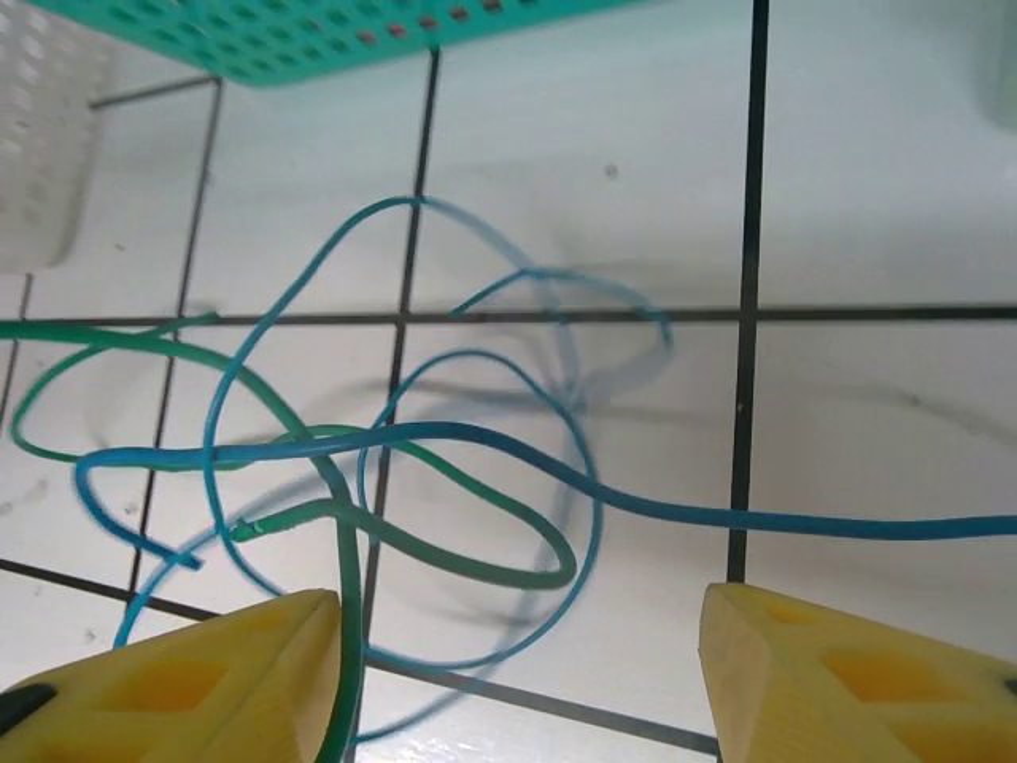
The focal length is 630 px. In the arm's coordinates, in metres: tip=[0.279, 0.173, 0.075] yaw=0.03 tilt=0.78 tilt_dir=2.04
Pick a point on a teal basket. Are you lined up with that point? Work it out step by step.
Teal basket: pixel (248, 40)
Where the gripper would land if lowered straight down: (630, 584)
Error right in the image ≈ -0.097 m
Error up in the image ≈ 0.161 m
Image right, in the arm's axes = (cos(yaw), sin(yaw)) = (cos(0.03), sin(0.03)) = (1.000, 0.030)
Image up, in the arm's axes = (-sin(yaw), cos(yaw)) = (-0.030, 1.000)
Move = error right * image right + error up * image up = -0.097 * (1.000, 0.030) + 0.161 * (-0.030, 1.000) = (-0.102, 0.158) m
Target = tip + move = (0.279, 0.173) + (-0.102, 0.158) = (0.177, 0.331) m
Distance to move = sqrt((-0.102)^2 + 0.158^2) = 0.188 m
Lined up (within 0.02 m)? 0.188 >= 0.02, so no
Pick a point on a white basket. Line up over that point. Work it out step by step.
White basket: pixel (54, 62)
Where the gripper would land if lowered straight down: (630, 584)
Error right in the image ≈ -0.210 m
Error up in the image ≈ 0.198 m
Image right, in the arm's axes = (cos(yaw), sin(yaw)) = (cos(0.03), sin(0.03)) = (1.000, 0.030)
Image up, in the arm's axes = (-sin(yaw), cos(yaw)) = (-0.030, 1.000)
Move = error right * image right + error up * image up = -0.210 * (1.000, 0.030) + 0.198 * (-0.030, 1.000) = (-0.216, 0.192) m
Target = tip + move = (0.279, 0.173) + (-0.216, 0.192) = (0.063, 0.365) m
Distance to move = sqrt((-0.216)^2 + 0.192^2) = 0.289 m
Lined up before the move (within 0.02 m)? 0.289 >= 0.02, so no
